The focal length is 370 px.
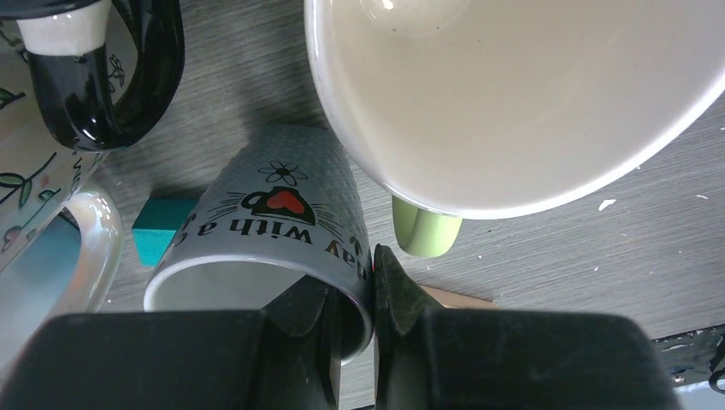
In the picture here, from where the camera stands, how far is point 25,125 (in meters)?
0.084

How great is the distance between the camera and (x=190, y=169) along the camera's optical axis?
0.594ft

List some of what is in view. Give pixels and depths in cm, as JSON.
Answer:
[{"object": "black-handled cup", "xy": [103, 85], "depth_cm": 7.5}, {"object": "lime green cup", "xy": [512, 85], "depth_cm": 10.6}, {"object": "teal block", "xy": [162, 226], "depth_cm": 17.4}, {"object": "grey printed cup", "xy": [272, 213], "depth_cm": 10.3}, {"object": "floral white cup", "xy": [30, 205], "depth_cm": 8.8}]

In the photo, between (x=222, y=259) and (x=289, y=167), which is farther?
(x=289, y=167)

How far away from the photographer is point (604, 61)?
0.287ft

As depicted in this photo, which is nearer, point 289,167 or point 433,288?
point 289,167

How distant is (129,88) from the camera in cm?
10.3

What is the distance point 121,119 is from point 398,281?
3.18 inches

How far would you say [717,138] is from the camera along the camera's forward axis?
0.205 metres

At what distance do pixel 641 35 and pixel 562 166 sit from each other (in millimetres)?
32

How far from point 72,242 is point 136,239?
0.041 meters

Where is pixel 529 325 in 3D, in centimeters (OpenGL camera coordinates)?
(1.5, -1.1, -3.3)

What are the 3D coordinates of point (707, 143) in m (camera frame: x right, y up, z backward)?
(0.195, 0.036, -0.206)

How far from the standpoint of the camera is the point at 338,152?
158 mm

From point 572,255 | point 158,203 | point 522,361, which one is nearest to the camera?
point 522,361

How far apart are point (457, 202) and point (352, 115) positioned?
0.032m

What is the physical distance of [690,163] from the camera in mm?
214

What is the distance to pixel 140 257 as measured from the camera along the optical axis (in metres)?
0.180
